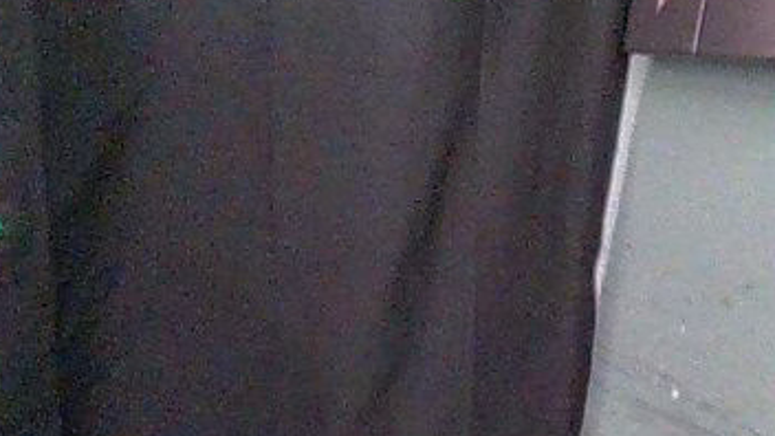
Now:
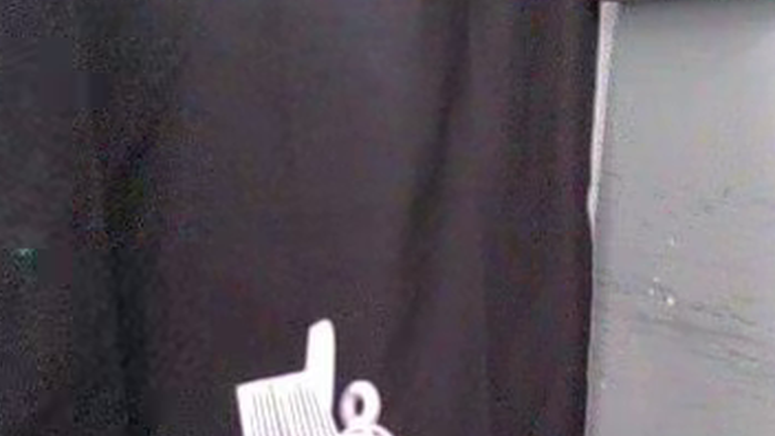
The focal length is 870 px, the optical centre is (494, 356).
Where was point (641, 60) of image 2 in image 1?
[669, 124]
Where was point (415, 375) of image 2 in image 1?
[390, 434]
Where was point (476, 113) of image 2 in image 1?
[481, 165]
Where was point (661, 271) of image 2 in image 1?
[668, 360]
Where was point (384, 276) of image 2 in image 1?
[363, 334]
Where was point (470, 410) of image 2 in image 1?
out of view
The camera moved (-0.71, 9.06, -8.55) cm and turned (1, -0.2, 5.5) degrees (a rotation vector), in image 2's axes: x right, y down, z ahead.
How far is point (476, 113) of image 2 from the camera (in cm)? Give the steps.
Match in image 1: (481, 165)
Lens distortion: small
With the camera's turn undone = (481, 165) rotated by (-1, 0.2, -5.5) degrees = (467, 183)
Disparity in y = 183 - 113 = 70 px
Pixels from centre = 183 - 356 = -173 px
Depth = (focal length * move down - pixels from centre * move ahead) / disparity = (870 * 9.06 - (-173) * (-8.55)) / 70 = (7882.2 - 1479.15) / 70 = 6403.05 / 70 = 91.5 cm
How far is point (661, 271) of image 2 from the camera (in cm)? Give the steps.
Match in image 1: (668, 360)
Lens distortion: small
With the camera's turn undone = (668, 360) rotated by (-1, 0.2, -5.5) degrees = (671, 358)
Disparity in y = 358 - 271 = 87 px
Pixels from centre = 358 - 356 = 2 px
Depth = (focal length * move down - pixels from centre * move ahead) / disparity = (870 * 9.06 - 2 * (-8.55)) / 87 = (7882.2 - (-17.1)) / 87 = 7899.3 / 87 = 90.8 cm
